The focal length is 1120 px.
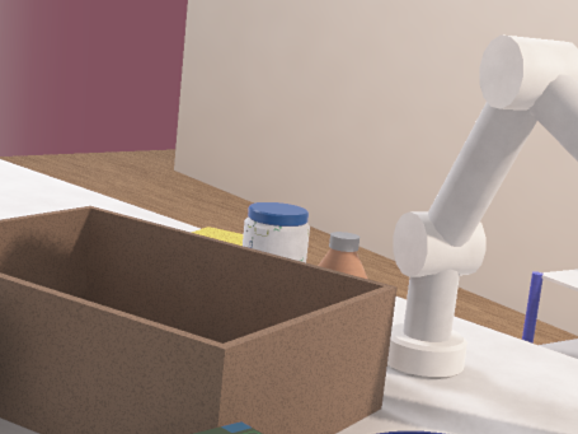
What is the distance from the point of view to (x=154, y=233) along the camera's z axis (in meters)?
1.17

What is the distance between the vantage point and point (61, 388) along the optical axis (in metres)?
0.91

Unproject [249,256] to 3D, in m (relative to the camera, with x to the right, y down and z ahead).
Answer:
(-0.038, 0.039, 1.106)

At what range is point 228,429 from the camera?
0.82 metres

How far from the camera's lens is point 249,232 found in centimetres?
140.9

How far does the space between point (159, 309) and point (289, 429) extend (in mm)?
308

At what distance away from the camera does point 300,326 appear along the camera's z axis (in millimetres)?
895

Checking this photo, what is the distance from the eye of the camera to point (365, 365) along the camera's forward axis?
1.00 m

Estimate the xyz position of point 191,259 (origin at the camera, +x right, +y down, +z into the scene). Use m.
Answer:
(-0.099, 0.043, 1.148)

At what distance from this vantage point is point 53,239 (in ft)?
3.88

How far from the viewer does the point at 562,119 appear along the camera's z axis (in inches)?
38.82

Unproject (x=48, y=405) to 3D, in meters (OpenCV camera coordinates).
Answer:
(-0.193, 0.152, 0.922)

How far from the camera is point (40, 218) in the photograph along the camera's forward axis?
1159 mm
